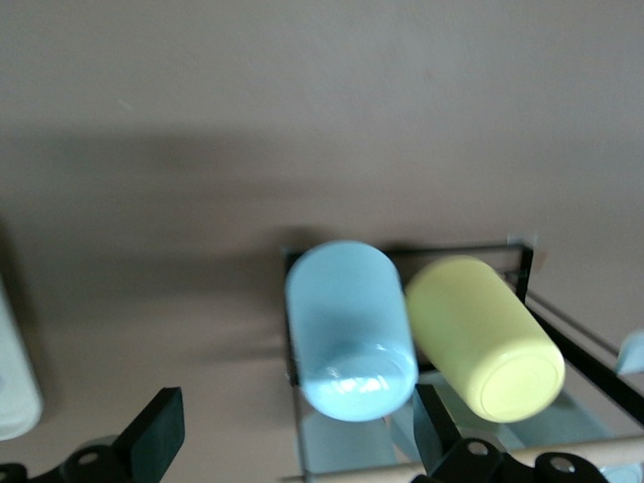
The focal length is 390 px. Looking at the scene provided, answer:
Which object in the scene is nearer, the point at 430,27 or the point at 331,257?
the point at 331,257

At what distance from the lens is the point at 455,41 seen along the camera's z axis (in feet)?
0.987

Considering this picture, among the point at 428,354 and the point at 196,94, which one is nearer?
the point at 428,354

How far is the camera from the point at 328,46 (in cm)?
28.7

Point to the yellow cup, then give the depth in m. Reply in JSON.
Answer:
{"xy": [482, 338], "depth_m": 0.214}

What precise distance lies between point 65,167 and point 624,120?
46.7 centimetres

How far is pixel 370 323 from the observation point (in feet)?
0.664

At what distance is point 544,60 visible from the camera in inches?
12.48

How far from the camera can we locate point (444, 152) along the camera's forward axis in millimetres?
330

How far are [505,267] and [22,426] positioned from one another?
468 millimetres

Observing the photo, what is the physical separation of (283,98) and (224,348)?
8.85 inches

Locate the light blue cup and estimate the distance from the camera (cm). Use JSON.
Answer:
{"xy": [346, 327], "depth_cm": 20.2}

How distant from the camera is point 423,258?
35.9cm

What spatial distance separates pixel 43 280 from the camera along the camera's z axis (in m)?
0.311

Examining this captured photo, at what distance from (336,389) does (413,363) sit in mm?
42

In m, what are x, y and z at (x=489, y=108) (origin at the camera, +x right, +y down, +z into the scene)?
(0.137, -0.115, 0.323)

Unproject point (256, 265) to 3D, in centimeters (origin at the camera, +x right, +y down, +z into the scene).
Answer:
(-5.9, 1.7, 33.6)

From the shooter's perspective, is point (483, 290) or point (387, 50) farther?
point (387, 50)

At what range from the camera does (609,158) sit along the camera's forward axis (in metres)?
0.357
